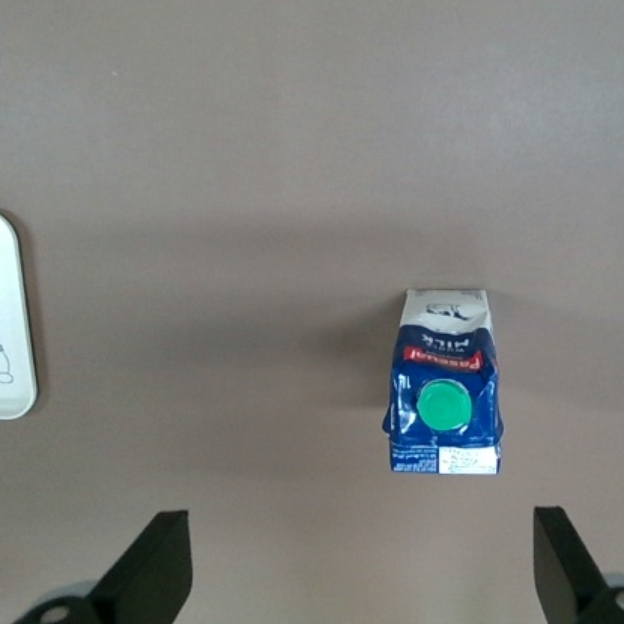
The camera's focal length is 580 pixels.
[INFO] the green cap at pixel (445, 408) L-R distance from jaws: right 41 mm
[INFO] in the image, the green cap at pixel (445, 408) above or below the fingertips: above
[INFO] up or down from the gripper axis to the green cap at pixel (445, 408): down
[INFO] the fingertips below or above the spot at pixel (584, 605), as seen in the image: above
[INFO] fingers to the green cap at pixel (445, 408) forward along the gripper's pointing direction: 196 mm
